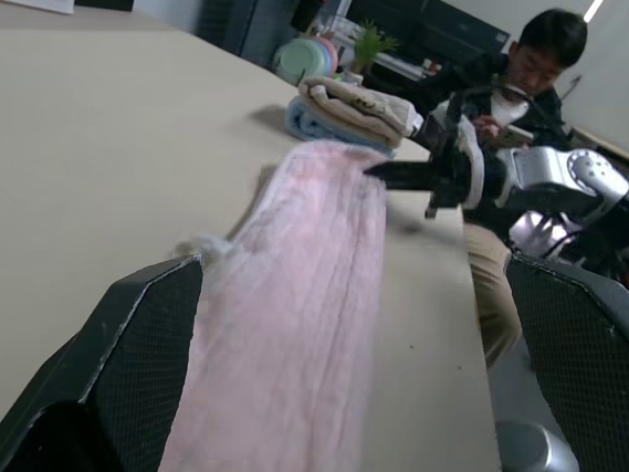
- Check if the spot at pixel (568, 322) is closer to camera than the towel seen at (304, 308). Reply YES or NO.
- YES.
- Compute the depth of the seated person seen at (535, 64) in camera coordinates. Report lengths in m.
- Roughly 1.219 m.
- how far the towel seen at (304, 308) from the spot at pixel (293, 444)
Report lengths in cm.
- I get 9.1 cm.
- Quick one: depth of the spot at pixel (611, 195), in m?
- Somewhere near 0.410 m.
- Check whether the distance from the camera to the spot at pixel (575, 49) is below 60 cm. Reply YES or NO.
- NO.
